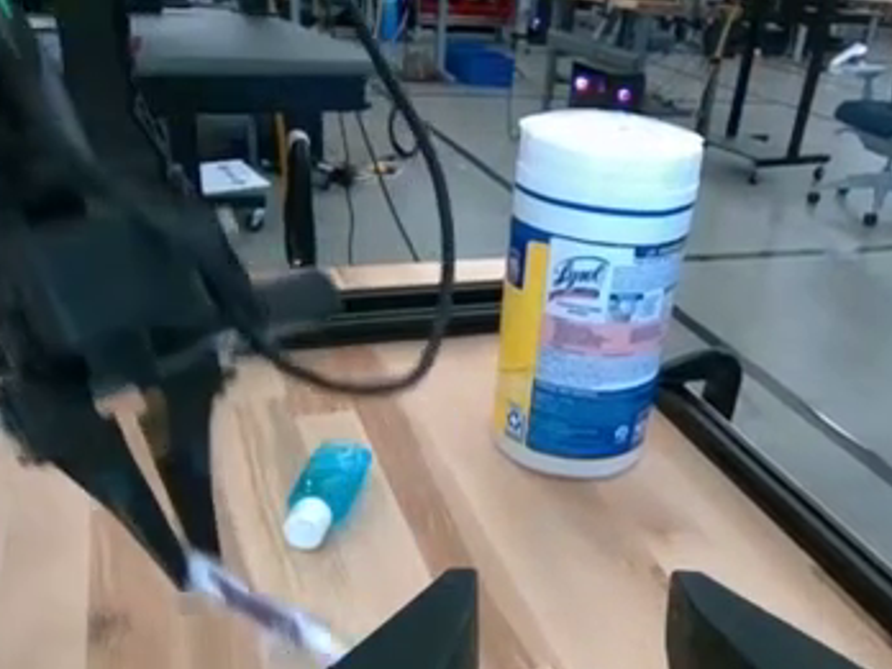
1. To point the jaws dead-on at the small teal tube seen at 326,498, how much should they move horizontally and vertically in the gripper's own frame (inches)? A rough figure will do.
left 4 inches; down 5 inches
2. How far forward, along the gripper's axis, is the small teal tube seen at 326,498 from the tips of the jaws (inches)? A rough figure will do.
roughly 14 inches
